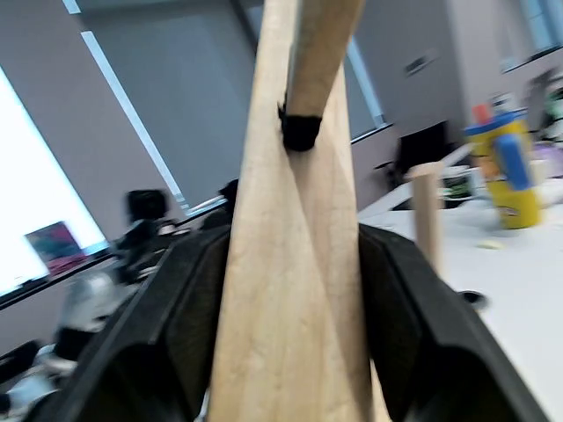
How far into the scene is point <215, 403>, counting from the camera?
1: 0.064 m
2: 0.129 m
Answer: 1: 0.064 m
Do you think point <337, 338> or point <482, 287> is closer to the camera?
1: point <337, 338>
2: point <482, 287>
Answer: 1: point <337, 338>
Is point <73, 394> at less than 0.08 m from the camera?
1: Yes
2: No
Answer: 1: Yes
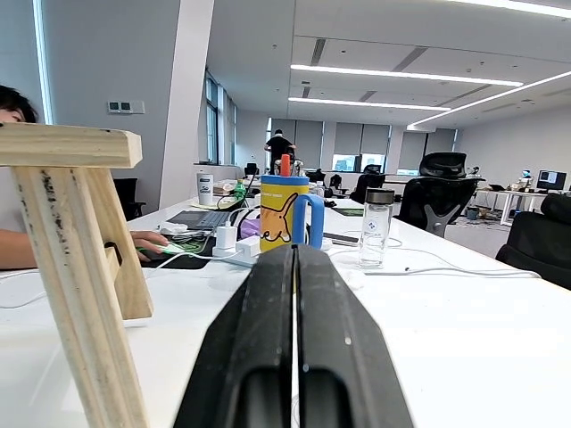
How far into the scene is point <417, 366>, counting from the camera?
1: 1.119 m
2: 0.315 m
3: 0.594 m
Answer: 2: 0.315 m
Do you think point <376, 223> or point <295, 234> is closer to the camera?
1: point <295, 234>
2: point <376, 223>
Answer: 1: point <295, 234>
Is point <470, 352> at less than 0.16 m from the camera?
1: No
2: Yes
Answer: 1: No
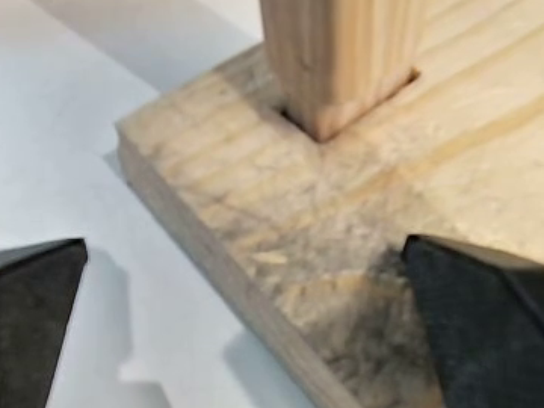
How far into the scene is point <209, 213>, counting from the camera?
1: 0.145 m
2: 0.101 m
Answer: 2: 0.101 m
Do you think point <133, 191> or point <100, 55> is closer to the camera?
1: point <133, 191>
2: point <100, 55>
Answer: 1: point <133, 191>
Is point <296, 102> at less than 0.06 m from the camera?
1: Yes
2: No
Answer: 2: No
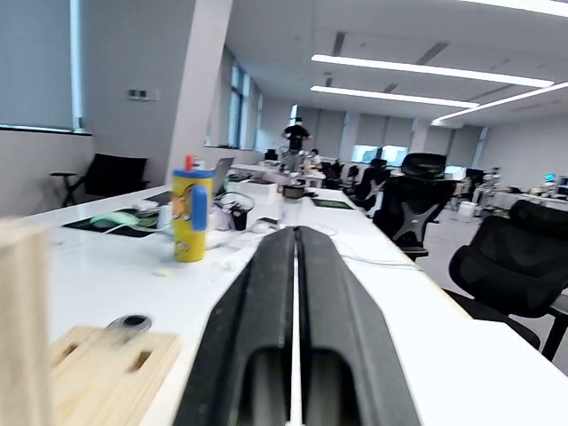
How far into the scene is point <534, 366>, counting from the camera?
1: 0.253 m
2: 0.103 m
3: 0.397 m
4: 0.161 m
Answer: 3: 0.397 m
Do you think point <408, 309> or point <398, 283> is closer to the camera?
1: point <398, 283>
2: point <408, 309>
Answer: 2: point <408, 309>
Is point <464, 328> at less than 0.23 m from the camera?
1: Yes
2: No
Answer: 2: No
